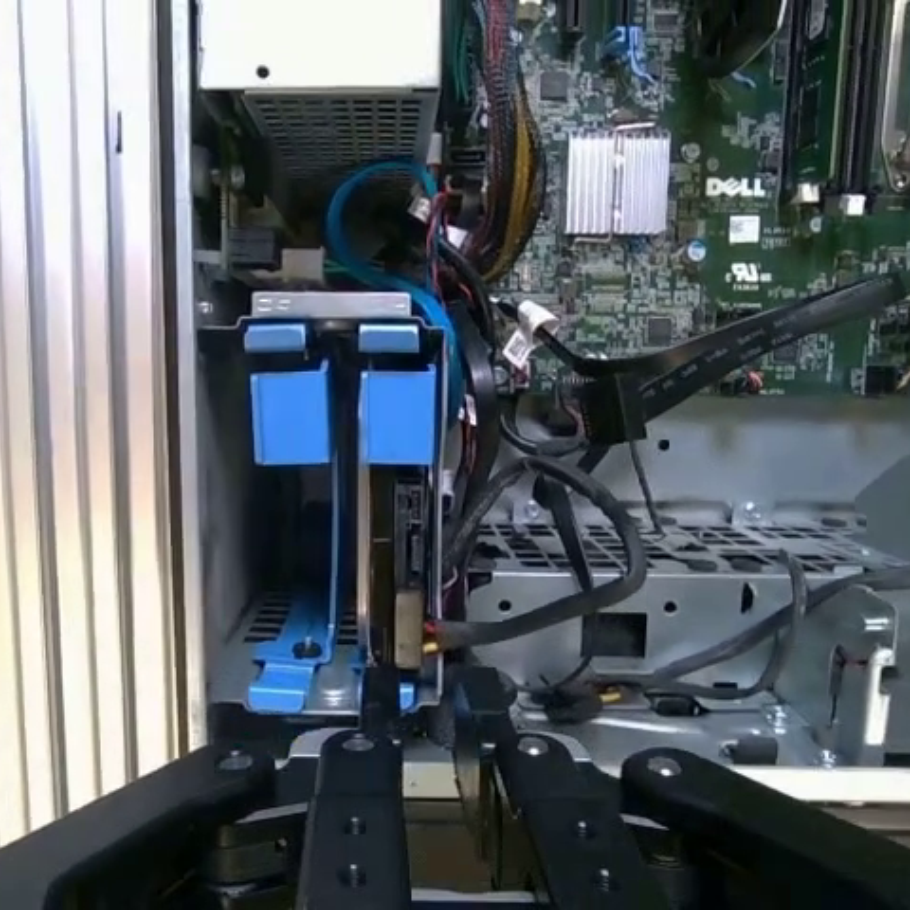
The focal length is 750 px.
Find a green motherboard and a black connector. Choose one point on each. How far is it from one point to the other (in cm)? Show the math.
Green motherboard: at (624, 294), depth ≈ 33.6 cm
Black connector: at (613, 406), depth ≈ 15.2 cm
Gap in the image plane ≈ 9.2 cm
Depth gap = 33.6 - 15.2 = 18.4 cm
Total distance = sqrt(gap in the image plane^2 + depth gap^2) = sqrt(9.2^2 + 18.4^2) = 20.6 cm
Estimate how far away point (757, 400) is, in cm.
35.4
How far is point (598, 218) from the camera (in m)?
0.326
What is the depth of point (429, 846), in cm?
21.5
